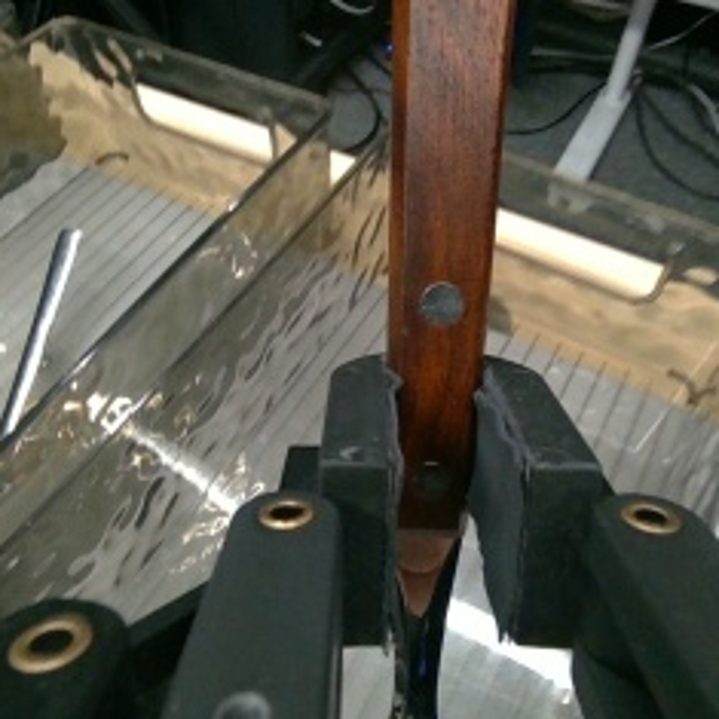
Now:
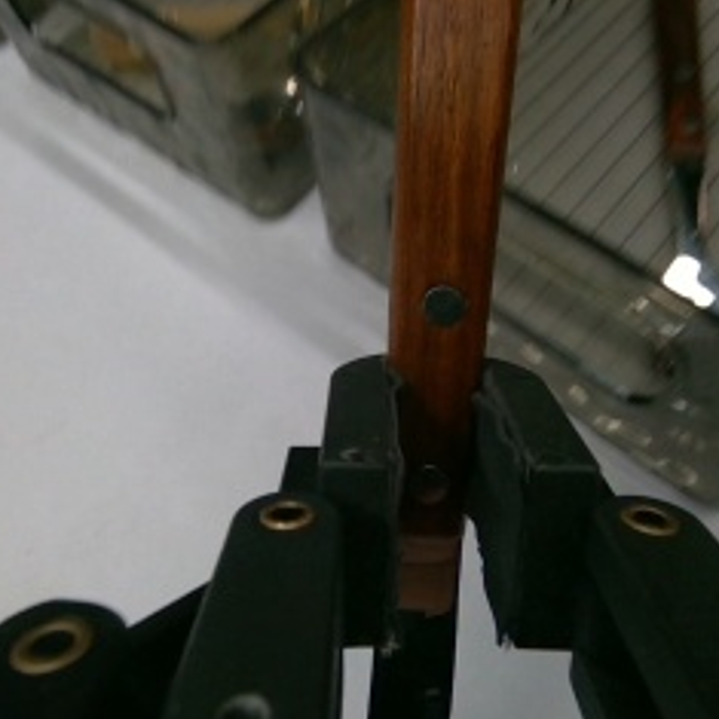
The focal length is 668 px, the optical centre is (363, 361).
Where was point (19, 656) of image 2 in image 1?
on the gripper
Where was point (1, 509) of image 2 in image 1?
out of view
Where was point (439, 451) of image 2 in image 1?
moved
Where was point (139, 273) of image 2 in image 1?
out of view
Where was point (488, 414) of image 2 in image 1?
on the gripper
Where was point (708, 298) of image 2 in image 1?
out of view
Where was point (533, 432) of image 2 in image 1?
on the gripper
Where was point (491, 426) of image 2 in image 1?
on the gripper
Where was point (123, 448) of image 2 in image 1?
out of view
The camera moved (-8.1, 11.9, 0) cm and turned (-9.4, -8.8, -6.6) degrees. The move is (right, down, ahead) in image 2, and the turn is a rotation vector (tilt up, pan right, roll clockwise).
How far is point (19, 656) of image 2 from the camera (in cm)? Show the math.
Same point in image 1: it moves with the camera, so can't triangulate
Depth by eye ~ 5.5 cm
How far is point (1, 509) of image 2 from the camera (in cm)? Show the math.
Same point in image 1: out of view, so can't triangulate
Depth by eye ~ 20.1 cm
